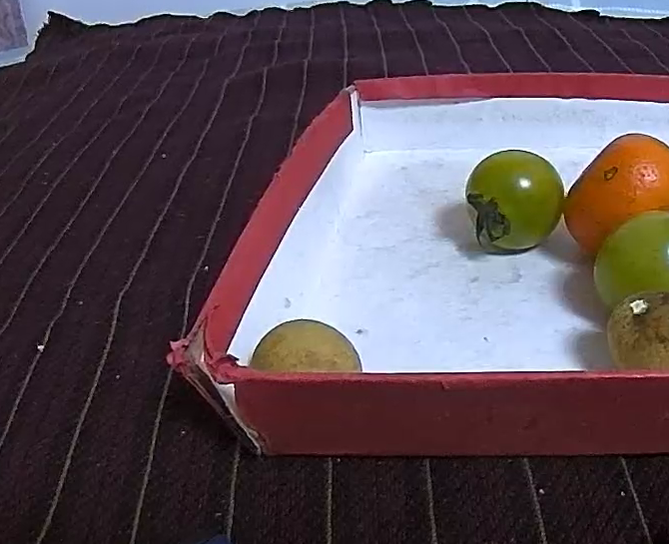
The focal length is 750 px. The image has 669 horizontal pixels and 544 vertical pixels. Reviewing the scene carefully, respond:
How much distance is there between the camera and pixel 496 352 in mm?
208

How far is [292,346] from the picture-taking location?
0.593 feet

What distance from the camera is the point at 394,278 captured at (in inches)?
9.75

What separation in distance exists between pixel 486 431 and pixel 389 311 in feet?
0.236

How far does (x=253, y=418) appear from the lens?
17.2 centimetres

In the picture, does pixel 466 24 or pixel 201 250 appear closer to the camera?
pixel 201 250

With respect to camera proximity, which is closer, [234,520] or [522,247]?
[234,520]

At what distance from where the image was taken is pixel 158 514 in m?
0.176

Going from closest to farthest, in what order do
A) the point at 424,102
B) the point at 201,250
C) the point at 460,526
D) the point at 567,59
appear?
the point at 460,526 → the point at 201,250 → the point at 424,102 → the point at 567,59

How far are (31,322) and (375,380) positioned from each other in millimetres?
158

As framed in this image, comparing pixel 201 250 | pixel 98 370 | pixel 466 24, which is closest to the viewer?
pixel 98 370

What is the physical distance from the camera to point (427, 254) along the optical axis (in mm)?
257

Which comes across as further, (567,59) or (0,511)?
(567,59)

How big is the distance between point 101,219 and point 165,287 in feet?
0.260

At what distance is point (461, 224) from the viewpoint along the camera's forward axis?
272mm

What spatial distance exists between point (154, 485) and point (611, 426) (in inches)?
4.51

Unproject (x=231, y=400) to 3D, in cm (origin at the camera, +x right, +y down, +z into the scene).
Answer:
(-2.4, 2.9, 16.8)

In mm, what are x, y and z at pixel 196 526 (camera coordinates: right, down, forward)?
(-34, 60, 170)

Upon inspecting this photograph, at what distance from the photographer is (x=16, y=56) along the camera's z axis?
0.741m

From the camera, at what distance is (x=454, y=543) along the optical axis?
15.5 centimetres

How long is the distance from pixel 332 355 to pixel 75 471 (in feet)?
0.261

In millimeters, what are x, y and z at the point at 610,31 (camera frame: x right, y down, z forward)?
(189, -176, 490)

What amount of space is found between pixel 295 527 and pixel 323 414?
0.027 metres
